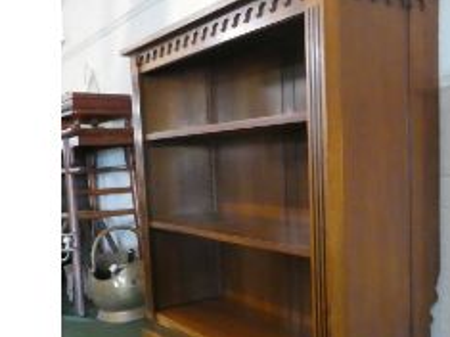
which is deeper the metal kettle or the bookcase side panel near (x=366, y=182)

the metal kettle

Give the true size of the metal kettle along its longest axis.

1.2 ft.

Please give distance of the metal kettle near (x=115, y=280) from the bookcase side panel near (x=366, y=182).

I get 4.7 ft.

